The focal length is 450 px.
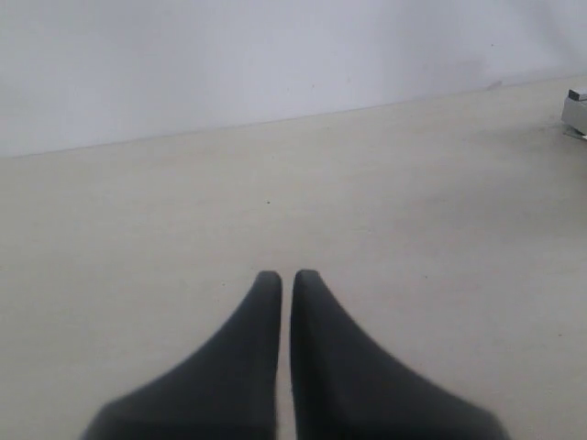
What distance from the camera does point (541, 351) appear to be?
0.30 m

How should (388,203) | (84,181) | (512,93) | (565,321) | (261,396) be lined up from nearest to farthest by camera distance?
(261,396)
(565,321)
(388,203)
(84,181)
(512,93)

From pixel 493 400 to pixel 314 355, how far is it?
0.838 ft

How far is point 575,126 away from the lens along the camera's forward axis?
0.54 metres

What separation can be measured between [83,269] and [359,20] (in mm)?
458

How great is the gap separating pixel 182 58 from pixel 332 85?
0.21m

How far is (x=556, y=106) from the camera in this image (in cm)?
61.0

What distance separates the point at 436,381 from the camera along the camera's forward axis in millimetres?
292

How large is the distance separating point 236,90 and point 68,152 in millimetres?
263

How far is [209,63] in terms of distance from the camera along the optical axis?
62.0cm

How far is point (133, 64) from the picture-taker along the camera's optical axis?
61.0cm

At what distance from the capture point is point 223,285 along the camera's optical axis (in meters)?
0.39

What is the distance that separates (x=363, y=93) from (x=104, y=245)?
1.368 ft

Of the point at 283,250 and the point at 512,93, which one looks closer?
the point at 283,250

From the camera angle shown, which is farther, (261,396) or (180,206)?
(180,206)

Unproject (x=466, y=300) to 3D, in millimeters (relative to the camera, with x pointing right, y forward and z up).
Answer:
(133, 346, -76)

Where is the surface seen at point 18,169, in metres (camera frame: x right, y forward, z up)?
(-0.380, 0.635, 0.043)

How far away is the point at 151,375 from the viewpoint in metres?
0.32

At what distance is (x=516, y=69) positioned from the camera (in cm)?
67.6

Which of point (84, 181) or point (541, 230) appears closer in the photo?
point (541, 230)

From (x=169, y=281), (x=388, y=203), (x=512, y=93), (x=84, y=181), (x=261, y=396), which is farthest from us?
(x=512, y=93)

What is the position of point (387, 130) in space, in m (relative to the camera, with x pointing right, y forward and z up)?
(0.129, 0.608, 0.093)

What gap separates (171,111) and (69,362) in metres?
0.40
